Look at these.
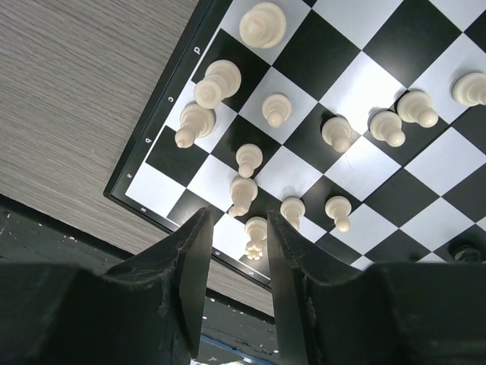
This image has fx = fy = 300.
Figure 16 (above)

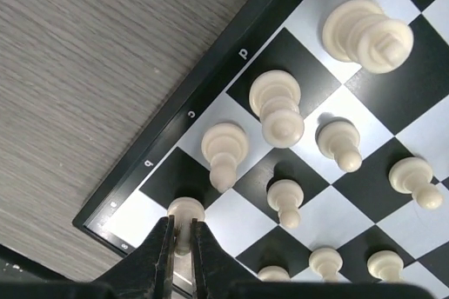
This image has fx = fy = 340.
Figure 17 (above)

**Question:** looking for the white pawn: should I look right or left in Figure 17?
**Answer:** right

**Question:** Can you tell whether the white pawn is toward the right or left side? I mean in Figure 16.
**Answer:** right

